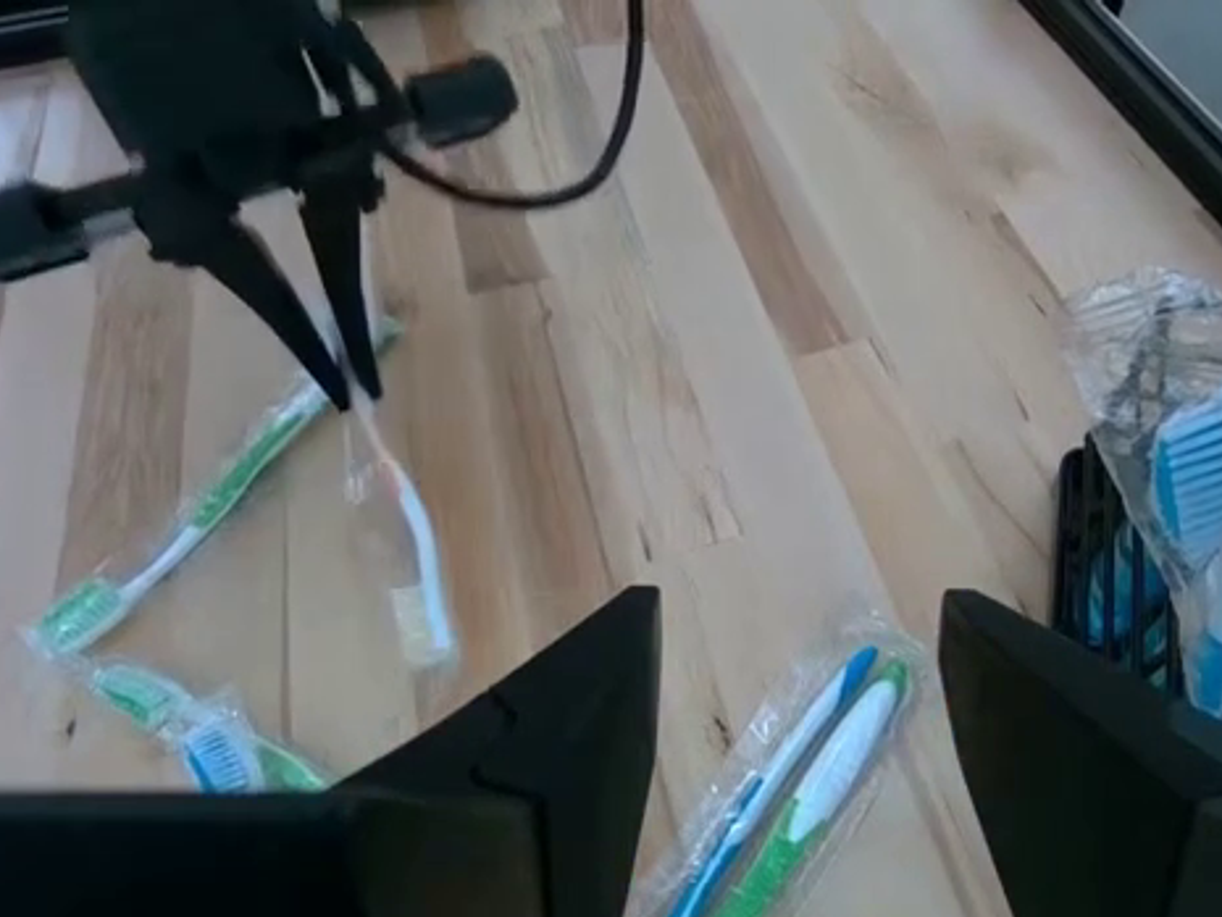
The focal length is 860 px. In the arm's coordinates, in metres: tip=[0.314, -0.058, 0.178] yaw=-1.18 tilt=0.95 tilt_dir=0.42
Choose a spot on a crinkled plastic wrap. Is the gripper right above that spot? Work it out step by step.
Crinkled plastic wrap: at (724, 892)
Going straight down, the gripper lands at: (780, 870)
Offset right in the image ≈ -0.018 m
Offset up in the image ≈ -0.006 m
Image right, in the arm's axes = (cos(yaw), sin(yaw)) = (cos(-1.18), sin(-1.18)) = (0.381, -0.925)
Image up, in the arm's axes = (-sin(yaw), cos(yaw)) = (0.925, 0.381)
Move = offset right × image right + offset up × image up = -0.018 × (0.381, -0.925) + (-0.006) × (0.925, 0.381) = (-0.012, 0.014) m
Target = tip + move = (0.314, -0.058) + (-0.012, 0.014) = (0.302, -0.044) m
Length of the move = √((-0.012)² + 0.014²) = 0.018 m
Lined up (within 0.02 m)? 0.018 < 0.02, so yes
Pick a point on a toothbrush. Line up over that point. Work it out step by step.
Toothbrush: at (768, 779)
Going straight down, the gripper lands at: (780, 870)
Offset right in the image ≈ -0.003 m
Offset up in the image ≈ 0.027 m
Image right, in the arm's axes = (cos(yaw), sin(yaw)) = (cos(-1.18), sin(-1.18)) = (0.381, -0.925)
Image up, in the arm's axes = (-sin(yaw), cos(yaw)) = (0.925, 0.381)
Move = offset right × image right + offset up × image up = -0.003 × (0.381, -0.925) + 0.027 × (0.925, 0.381) = (0.024, 0.013) m
Target = tip + move = (0.314, -0.058) + (0.024, 0.013) = (0.338, -0.045) m
Length of the move = √(0.024² + 0.013²) = 0.027 m
Already lined up (within 0.02 m)? 0.027 ≥ 0.02, so no
